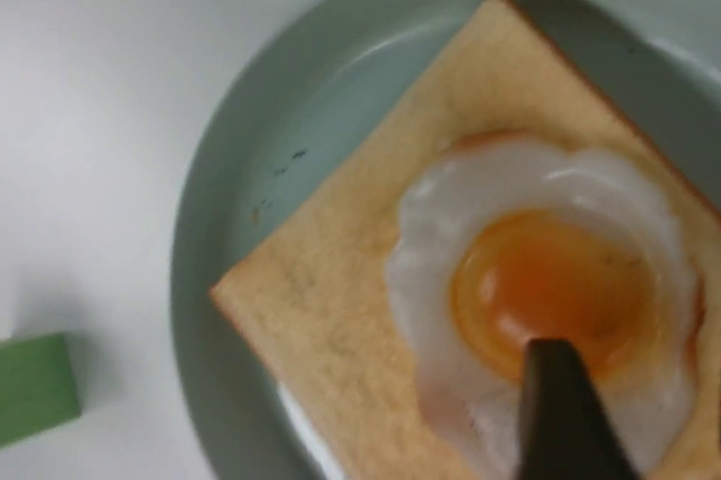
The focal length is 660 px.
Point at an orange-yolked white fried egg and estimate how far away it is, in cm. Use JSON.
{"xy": [544, 290], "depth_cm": 14.2}
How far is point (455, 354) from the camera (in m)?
0.161
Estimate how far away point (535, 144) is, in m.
0.146
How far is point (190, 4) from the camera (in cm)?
20.7
